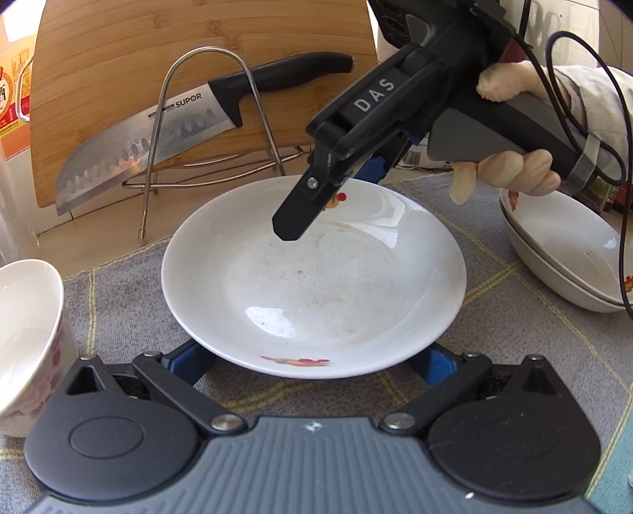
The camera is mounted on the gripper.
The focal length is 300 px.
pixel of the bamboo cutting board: 131,59
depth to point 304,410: 5 inches
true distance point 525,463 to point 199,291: 6 inches
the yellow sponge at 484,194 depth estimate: Not in this picture
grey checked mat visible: True
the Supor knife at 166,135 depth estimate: 8 inches
